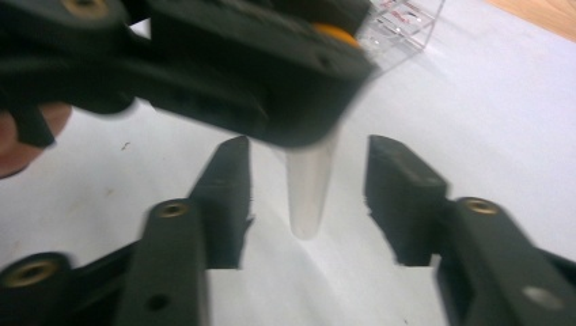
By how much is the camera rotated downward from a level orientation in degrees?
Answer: 59°
